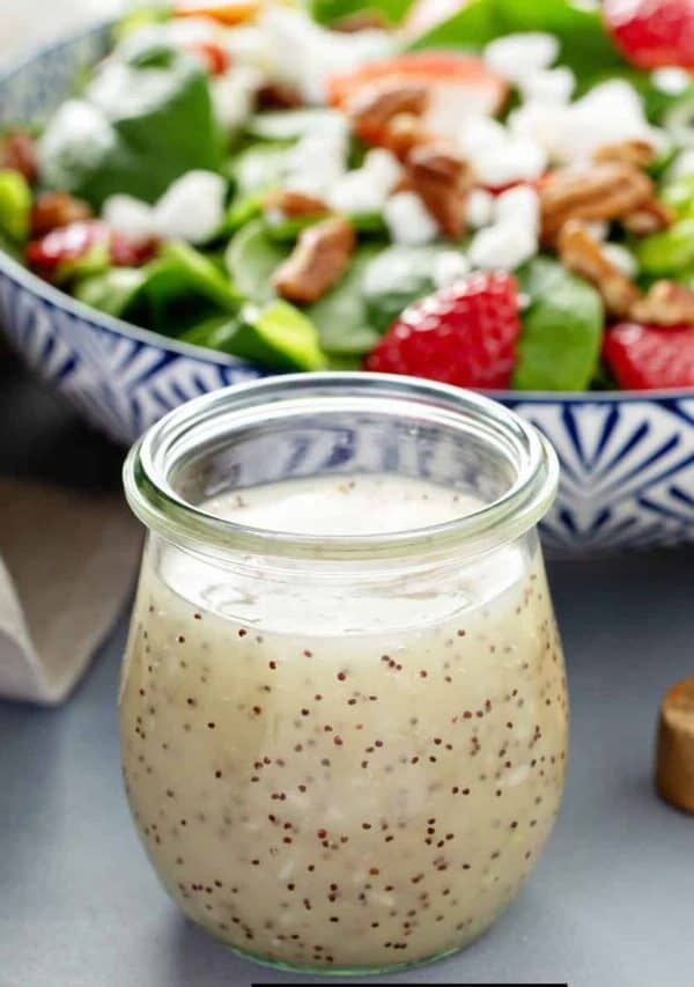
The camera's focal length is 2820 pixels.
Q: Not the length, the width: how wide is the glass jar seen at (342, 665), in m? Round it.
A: 0.08 m wide.
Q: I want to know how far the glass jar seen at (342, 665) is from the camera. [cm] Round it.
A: Looks like 48 cm.
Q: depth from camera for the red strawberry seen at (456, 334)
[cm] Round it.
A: The depth is 59 cm.
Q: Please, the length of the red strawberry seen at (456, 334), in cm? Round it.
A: Roughly 3 cm at its longest.
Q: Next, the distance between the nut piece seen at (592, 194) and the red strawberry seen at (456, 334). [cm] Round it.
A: It comes to 6 cm.
